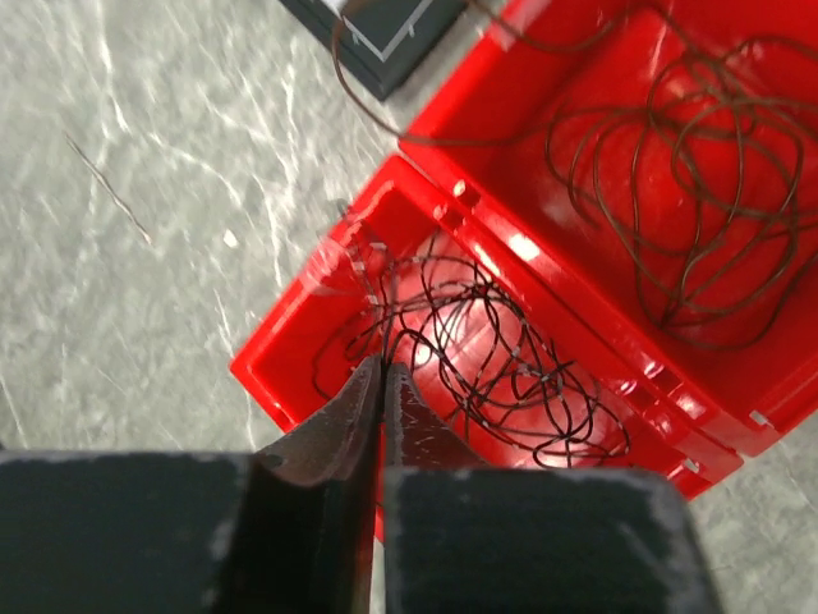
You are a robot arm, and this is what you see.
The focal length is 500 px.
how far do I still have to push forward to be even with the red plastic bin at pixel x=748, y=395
Around 1.5 centimetres forward.

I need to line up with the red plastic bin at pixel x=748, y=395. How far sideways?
For the red plastic bin at pixel x=748, y=395: 13.6 centimetres to the right.

